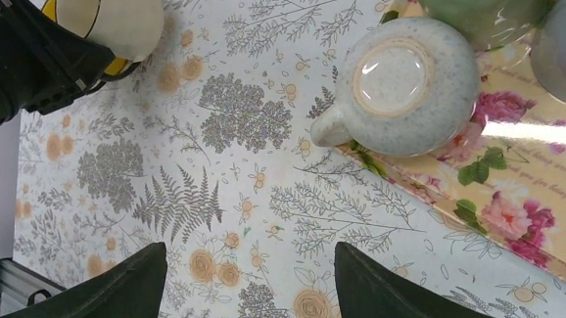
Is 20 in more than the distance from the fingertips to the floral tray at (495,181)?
Yes.
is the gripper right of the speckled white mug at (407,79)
No.
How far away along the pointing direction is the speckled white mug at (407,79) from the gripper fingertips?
13.4 cm.
